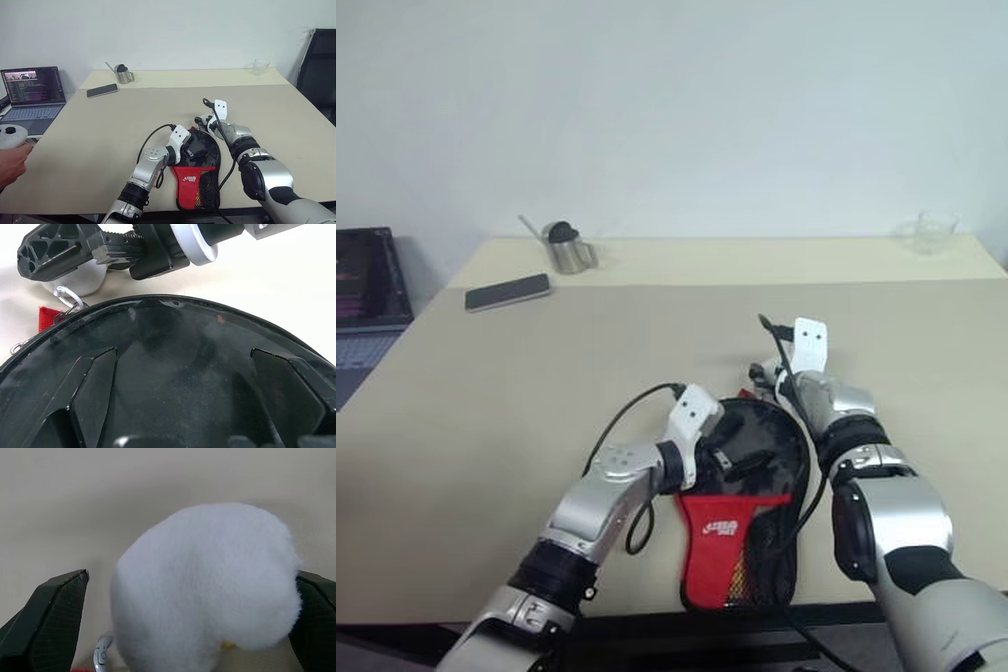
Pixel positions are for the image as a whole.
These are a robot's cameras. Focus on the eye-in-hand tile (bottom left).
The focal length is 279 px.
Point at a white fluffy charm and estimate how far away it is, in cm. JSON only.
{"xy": [205, 596], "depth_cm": 7.2}
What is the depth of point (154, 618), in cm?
7.5
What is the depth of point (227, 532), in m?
0.079
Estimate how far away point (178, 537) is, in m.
0.083
